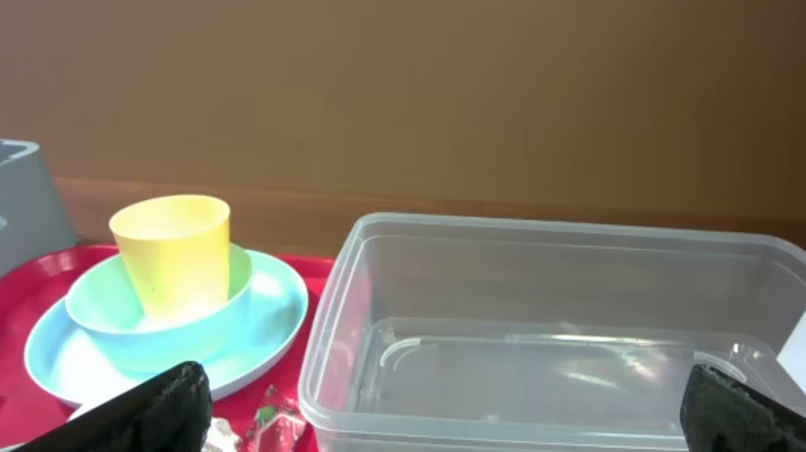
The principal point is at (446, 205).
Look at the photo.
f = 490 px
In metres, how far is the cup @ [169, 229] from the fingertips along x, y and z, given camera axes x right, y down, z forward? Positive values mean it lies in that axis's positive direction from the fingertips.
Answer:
(-0.193, -0.018, 0.248)
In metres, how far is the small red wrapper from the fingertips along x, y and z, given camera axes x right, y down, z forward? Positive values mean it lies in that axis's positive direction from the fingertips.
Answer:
(-0.103, 0.095, 0.185)
